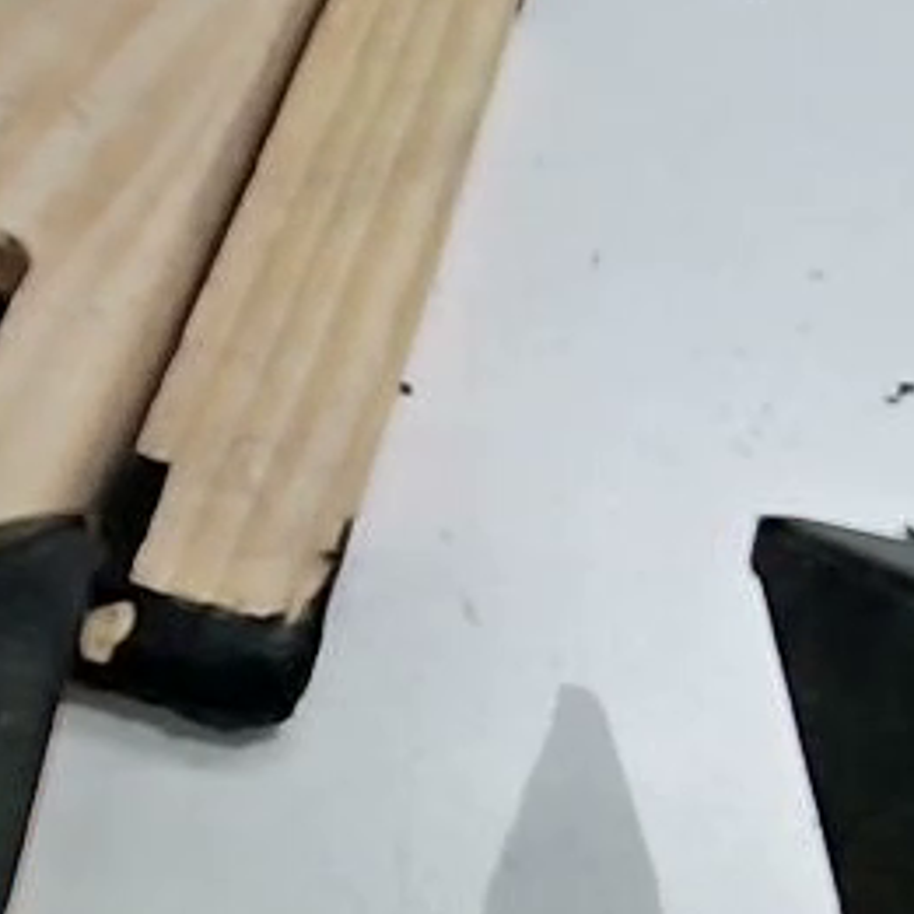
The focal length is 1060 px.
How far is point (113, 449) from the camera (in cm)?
11.4
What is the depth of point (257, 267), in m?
0.124
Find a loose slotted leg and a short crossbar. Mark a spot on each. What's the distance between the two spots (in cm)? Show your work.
Loose slotted leg: pixel (82, 110), depth ≈ 12.3 cm
Short crossbar: pixel (323, 281), depth ≈ 12.4 cm
Offset across the image ≈ 3.4 cm
Depth offset = 12.4 - 12.3 = 0.1 cm
Distance = sqrt(offset across the image^2 + depth offset^2) = sqrt(3.4^2 + 0.1^2) = 3.4 cm
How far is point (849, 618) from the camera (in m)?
0.080
